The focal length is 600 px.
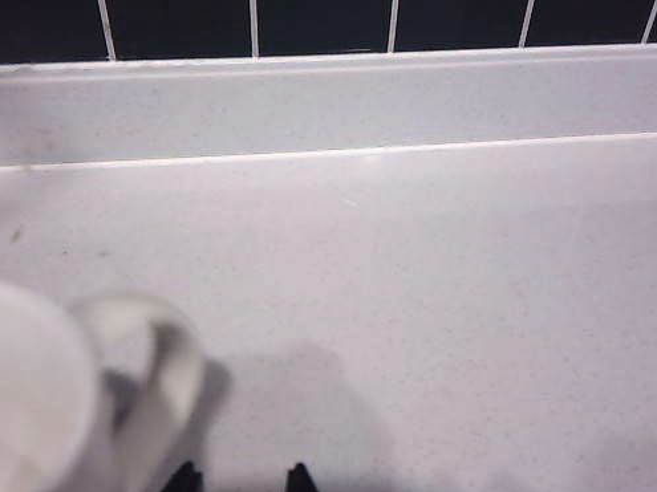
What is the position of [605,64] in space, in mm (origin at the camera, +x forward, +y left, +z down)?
(361, -161, -106)

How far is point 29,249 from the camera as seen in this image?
11.12 inches

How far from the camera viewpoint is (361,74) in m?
0.34

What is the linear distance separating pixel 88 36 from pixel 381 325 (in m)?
0.22

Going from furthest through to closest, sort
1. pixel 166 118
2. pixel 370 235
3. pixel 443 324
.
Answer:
pixel 166 118
pixel 370 235
pixel 443 324

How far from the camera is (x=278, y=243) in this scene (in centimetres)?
29.5

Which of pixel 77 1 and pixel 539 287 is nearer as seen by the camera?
pixel 539 287

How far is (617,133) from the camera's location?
0.39 m

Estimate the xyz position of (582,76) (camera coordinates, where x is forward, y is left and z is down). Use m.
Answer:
(0.363, -0.148, -0.100)

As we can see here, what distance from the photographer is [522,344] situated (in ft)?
0.81

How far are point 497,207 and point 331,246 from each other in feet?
0.32

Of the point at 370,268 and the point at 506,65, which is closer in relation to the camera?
the point at 370,268

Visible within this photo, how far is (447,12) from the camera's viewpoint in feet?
1.13

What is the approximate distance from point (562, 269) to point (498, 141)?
12.0cm

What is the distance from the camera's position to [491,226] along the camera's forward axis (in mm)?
313

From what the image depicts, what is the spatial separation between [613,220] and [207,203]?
0.21m

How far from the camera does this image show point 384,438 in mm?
210

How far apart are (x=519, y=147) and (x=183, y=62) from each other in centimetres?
20.7

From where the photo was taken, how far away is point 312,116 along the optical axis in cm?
34.9

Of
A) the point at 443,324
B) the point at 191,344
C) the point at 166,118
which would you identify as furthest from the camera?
the point at 166,118

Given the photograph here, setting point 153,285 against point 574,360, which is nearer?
point 574,360

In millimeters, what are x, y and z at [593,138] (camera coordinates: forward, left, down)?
(389, -166, -68)

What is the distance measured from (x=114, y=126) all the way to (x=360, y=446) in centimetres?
22.6
